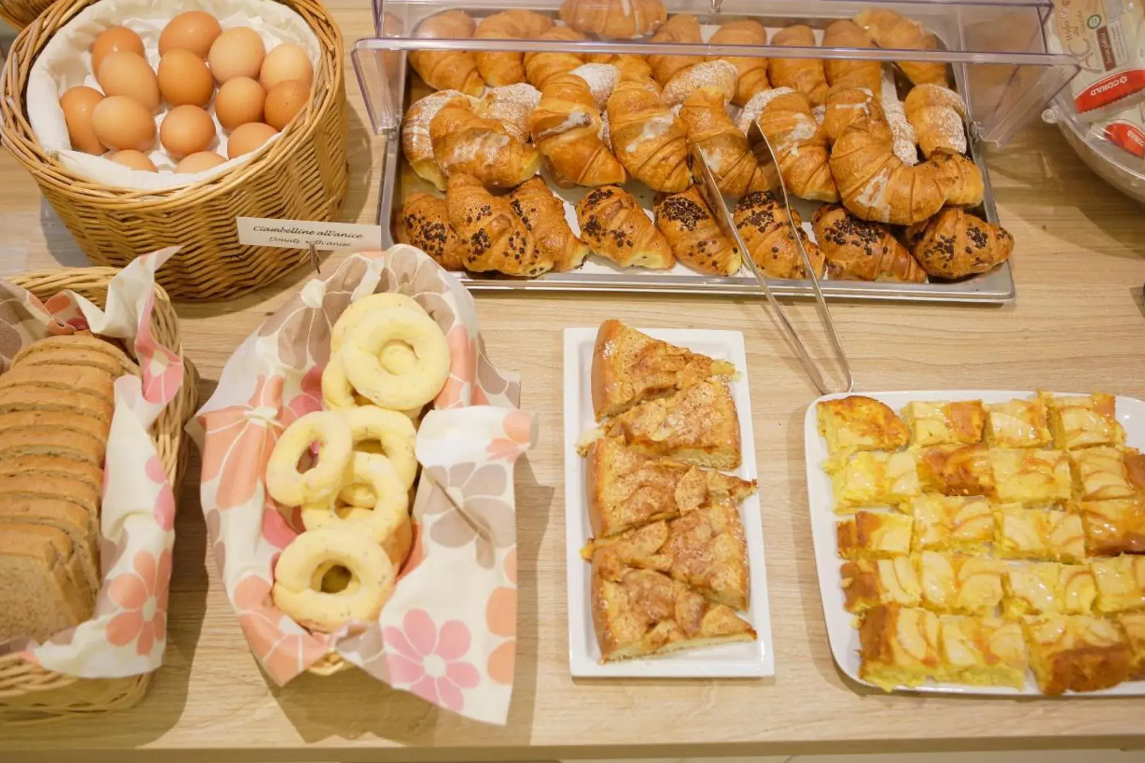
Question: I need to know which is larger in reality, the white rectangular plate seen at (582,531) or the tray of pastries seen at (638,131). Reply in plain English.
Answer: Taking the white rectangular plate seen at (582,531) and the tray of pastries seen at (638,131) at their real sizes, the bigger is the tray of pastries.

Question: What does the white rectangular plate seen at (582,531) measure across? Reply in plain English.
Answer: Measured across, the white rectangular plate seen at (582,531) comes to 14.4 centimetres.

Question: How about the floral patterned cloth seen at (449,506), does it exceed 20 centimetres across? Reply YES or NO.
Answer: YES

